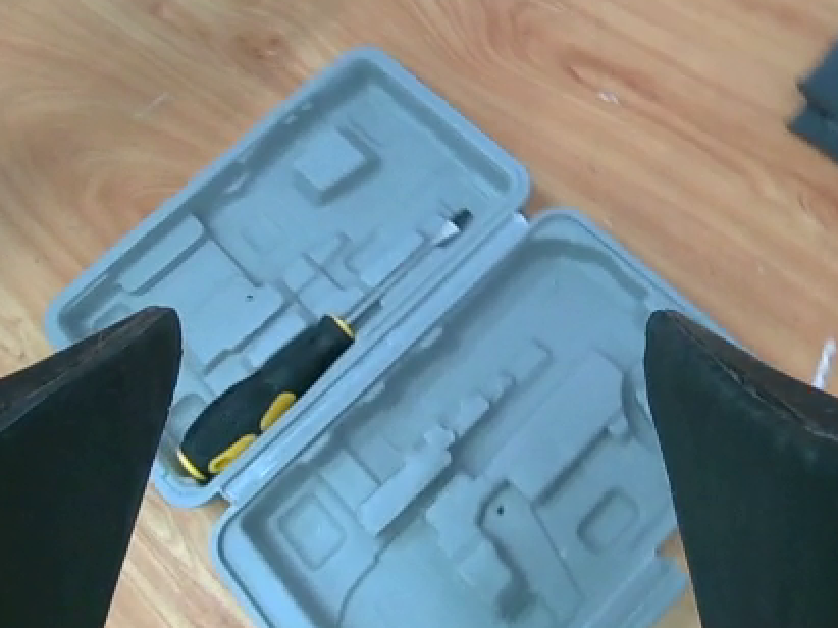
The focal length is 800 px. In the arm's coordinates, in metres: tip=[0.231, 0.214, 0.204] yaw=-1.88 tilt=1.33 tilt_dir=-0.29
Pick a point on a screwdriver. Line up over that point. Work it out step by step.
Screwdriver: pixel (251, 404)
Where the gripper would land: (474, 475)
Error right in the image: about -0.087 m
Error up in the image: about 0.028 m
Image right, in the arm's axes = (cos(yaw), sin(yaw)) = (cos(-1.88), sin(-1.88)) = (-0.304, -0.953)
Image up, in the arm's axes = (-sin(yaw), cos(yaw)) = (0.953, -0.304)
Move = error right * image right + error up * image up = -0.087 * (-0.304, -0.953) + 0.028 * (0.953, -0.304) = (0.053, 0.074) m
New position = tip + move = (0.231, 0.214) + (0.053, 0.074) = (0.284, 0.288) m
Distance to move = sqrt(0.053^2 + 0.074^2) = 0.091 m
Lined up before the move (within 0.02 m)? 0.091 >= 0.02, so no
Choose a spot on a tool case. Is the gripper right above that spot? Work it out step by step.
Tool case: pixel (455, 516)
Where the gripper would land: (474, 475)
Error right in the image: about -0.007 m
Error up in the image: about -0.015 m
Image right, in the arm's axes = (cos(yaw), sin(yaw)) = (cos(-1.88), sin(-1.88)) = (-0.304, -0.953)
Image up, in the arm's axes = (-sin(yaw), cos(yaw)) = (0.953, -0.304)
Move = error right * image right + error up * image up = -0.007 * (-0.304, -0.953) + (-0.015) * (0.953, -0.304) = (-0.012, 0.011) m
New position = tip + move = (0.231, 0.214) + (-0.012, 0.011) = (0.219, 0.225) m
Distance to move = sqrt((-0.012)^2 + 0.011^2) = 0.016 m
Lined up (within 0.02 m)? 0.016 < 0.02, so yes
